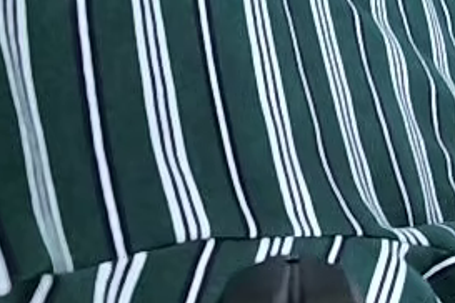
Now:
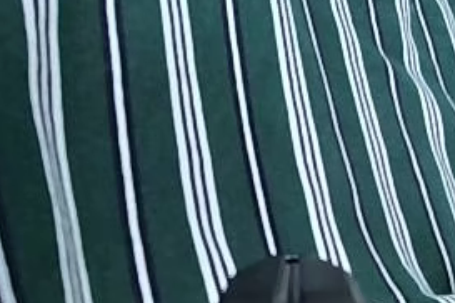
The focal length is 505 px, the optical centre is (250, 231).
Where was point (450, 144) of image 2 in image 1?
[414, 91]
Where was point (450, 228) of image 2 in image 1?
[411, 169]
